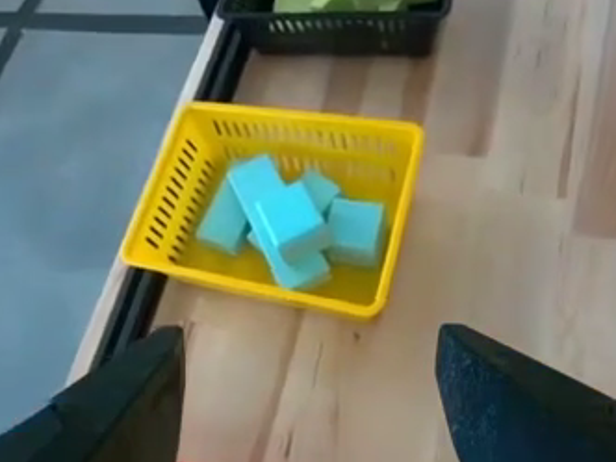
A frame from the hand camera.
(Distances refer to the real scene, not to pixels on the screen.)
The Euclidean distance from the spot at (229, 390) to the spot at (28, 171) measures 1.480 metres.
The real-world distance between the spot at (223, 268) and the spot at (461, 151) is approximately 0.168 metres.
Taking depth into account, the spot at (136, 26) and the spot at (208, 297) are 1.611 metres apart.
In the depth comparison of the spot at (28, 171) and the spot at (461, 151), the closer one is the spot at (461, 151).
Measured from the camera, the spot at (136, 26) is 1.782 metres away.
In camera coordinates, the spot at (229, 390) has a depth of 0.350 metres.
